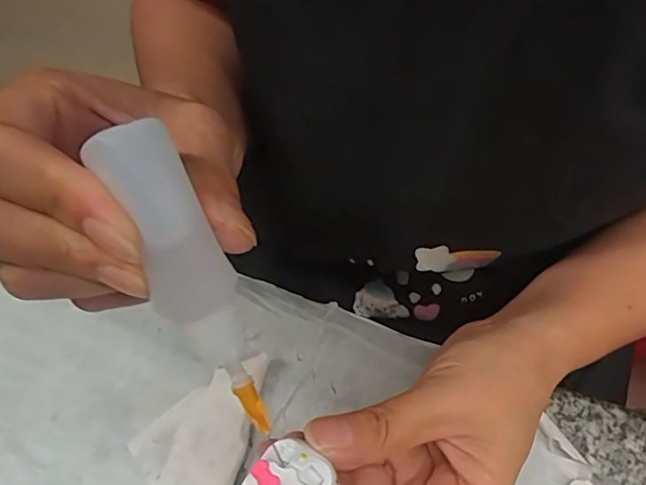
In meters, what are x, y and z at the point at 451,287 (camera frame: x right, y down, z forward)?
(0.080, 0.028, 0.321)

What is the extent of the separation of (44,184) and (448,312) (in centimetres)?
25.4

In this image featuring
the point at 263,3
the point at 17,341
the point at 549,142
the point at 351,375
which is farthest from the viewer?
the point at 17,341

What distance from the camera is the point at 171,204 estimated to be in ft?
0.441

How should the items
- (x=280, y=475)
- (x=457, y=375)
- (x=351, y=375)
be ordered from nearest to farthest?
(x=280, y=475), (x=457, y=375), (x=351, y=375)

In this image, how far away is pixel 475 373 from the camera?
179 millimetres

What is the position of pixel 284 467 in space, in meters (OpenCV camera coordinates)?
(-0.011, 0.069, 0.160)

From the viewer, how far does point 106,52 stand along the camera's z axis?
1.159 m

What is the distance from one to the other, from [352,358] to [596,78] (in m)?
0.166

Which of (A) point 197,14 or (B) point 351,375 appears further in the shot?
(A) point 197,14

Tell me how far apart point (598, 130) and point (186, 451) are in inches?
9.07

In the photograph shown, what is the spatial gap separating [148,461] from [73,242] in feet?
0.520

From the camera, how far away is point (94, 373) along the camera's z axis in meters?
0.280

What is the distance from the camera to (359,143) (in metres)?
0.255

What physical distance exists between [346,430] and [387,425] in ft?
0.045

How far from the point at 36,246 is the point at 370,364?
168 millimetres

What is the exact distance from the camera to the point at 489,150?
0.225 metres

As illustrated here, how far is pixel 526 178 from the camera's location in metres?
0.225

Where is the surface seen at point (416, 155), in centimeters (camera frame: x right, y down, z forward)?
(4.3, -3.9, 24.3)

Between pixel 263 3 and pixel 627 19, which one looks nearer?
pixel 627 19

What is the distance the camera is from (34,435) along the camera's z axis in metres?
0.271

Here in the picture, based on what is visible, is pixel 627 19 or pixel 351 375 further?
pixel 351 375

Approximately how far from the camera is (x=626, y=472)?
0.753ft
